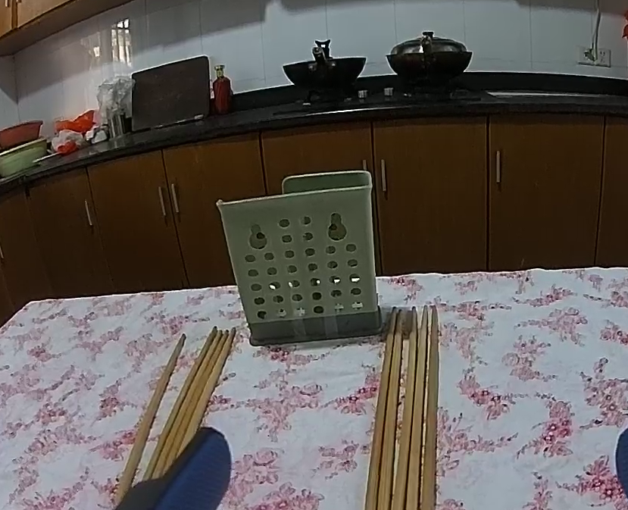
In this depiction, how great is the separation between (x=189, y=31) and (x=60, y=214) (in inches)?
38.91

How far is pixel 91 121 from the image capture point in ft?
7.07

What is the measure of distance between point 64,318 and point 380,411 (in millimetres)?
468

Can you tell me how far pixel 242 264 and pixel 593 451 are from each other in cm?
31.8

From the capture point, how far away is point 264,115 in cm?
164.2

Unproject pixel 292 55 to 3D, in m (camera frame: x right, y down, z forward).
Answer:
(-0.134, -0.880, 1.944)

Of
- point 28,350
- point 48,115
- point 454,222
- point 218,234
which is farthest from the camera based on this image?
point 48,115

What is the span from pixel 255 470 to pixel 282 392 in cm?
8.6

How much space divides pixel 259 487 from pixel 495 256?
1442mm

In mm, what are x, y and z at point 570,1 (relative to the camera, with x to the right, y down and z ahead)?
(1041, -1170, 1615)

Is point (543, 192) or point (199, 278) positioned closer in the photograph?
point (543, 192)

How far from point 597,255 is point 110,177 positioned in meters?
1.85

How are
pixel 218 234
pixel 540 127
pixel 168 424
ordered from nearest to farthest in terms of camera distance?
pixel 168 424 → pixel 540 127 → pixel 218 234

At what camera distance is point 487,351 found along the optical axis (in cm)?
37.4

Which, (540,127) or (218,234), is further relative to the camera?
(218,234)

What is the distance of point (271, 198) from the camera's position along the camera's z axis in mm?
379

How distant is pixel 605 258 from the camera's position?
4.780 feet

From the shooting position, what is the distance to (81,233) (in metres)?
1.79

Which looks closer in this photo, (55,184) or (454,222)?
(454,222)

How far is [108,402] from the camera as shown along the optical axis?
383 millimetres

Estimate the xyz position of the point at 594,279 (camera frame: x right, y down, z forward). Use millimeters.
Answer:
(321, 23, 467)

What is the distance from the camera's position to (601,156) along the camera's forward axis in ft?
4.38

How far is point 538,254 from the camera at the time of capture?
4.945 ft
